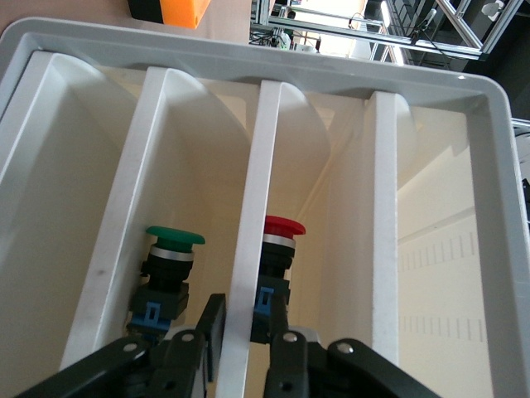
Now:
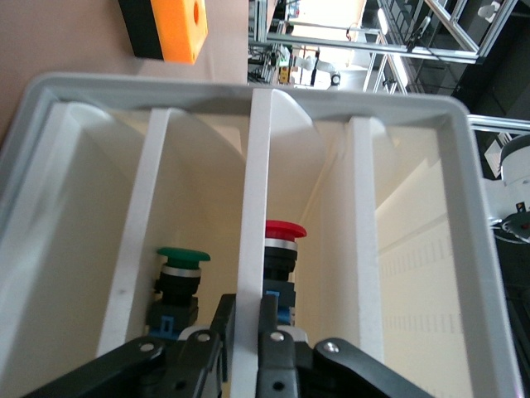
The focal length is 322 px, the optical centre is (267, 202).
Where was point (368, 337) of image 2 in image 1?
[381, 341]
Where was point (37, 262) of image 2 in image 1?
[6, 235]
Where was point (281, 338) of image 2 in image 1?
[295, 339]
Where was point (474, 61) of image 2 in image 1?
[477, 57]
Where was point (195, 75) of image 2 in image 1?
hidden
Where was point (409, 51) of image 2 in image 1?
[412, 44]
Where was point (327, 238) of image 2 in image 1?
[334, 226]
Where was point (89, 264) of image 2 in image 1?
[69, 240]
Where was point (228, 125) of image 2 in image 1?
[233, 95]
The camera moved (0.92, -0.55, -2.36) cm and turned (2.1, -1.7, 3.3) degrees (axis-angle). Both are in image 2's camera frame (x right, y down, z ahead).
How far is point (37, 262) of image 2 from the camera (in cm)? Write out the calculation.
Same point in image 1: (6, 235)
Lens distortion: small
Without the rotation = (6, 235) rotated by (-2.1, 1.7, -3.3) degrees = (23, 261)
Disparity in x = 23 - 37 = -14 px
Pixels from centre = 23 - 267 = -244 px
Depth = (focal length * move right - pixels from centre * move ahead) / disparity = (322 * 0.92 - (-244) * (-2.36)) / (-14) = (296.24 - 575.84) / (-14) = -279.6 / (-14) = 20.0 cm
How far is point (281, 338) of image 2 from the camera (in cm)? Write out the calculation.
Same point in image 1: (295, 339)
Lens distortion: small
Without the rotation = (295, 339) rotated by (-2.1, 1.7, -3.3) degrees = (314, 351)
Disparity in x = 314 - 281 = 33 px
Pixels from centre = 314 - 267 = 47 px
Depth = (focal length * move right - pixels from centre * move ahead) / disparity = (322 * 0.92 - 47 * (-2.36)) / 33 = (296.24 - (-110.92)) / 33 = 407.16 / 33 = 12.3 cm
